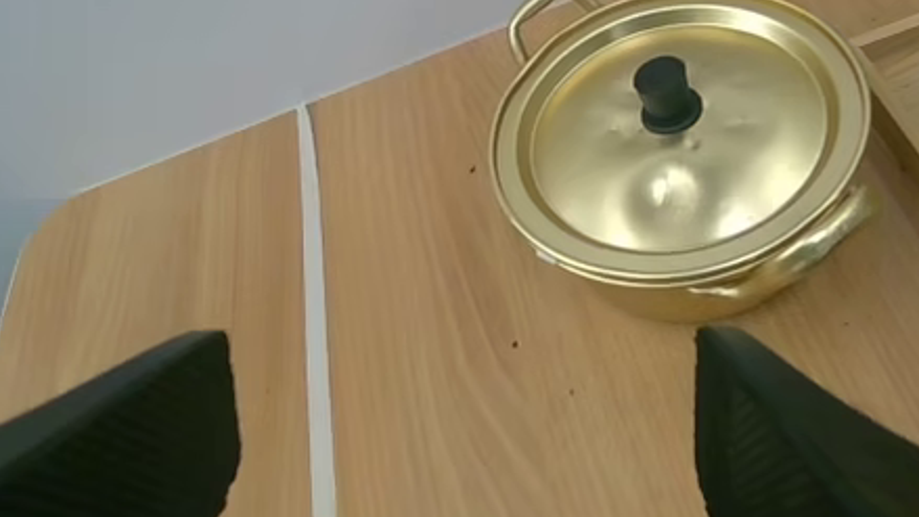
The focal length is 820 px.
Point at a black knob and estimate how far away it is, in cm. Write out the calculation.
Location: (673, 105)
Opposite edges: (658, 57), (676, 130)
Size in pixels = sqrt((676 - 658)^2 + (130 - 57)^2) = 75 px
Real size: about 3.3 cm
Distance from the camera = focal length * real size / size in pixels = 820 * 3.3 / 75 = 36.1 cm
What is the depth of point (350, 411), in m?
0.40
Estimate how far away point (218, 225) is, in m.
0.51
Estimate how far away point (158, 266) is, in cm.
50.6
